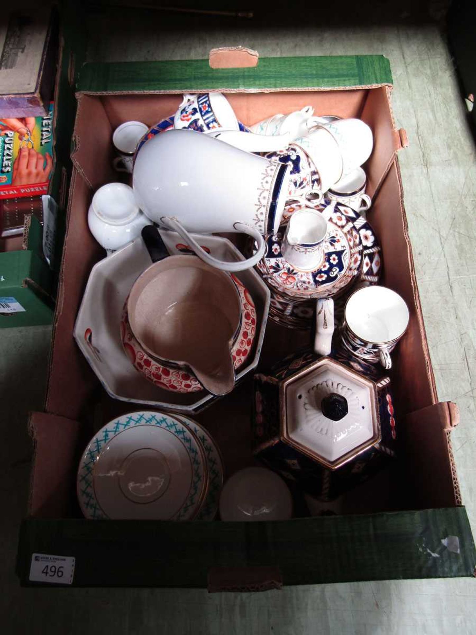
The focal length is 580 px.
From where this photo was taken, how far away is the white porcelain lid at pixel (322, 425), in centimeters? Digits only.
52
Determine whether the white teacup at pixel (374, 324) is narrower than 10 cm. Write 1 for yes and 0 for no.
1
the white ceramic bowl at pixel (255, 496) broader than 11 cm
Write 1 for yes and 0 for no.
0
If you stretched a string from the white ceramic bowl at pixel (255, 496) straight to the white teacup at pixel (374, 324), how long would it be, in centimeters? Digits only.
22
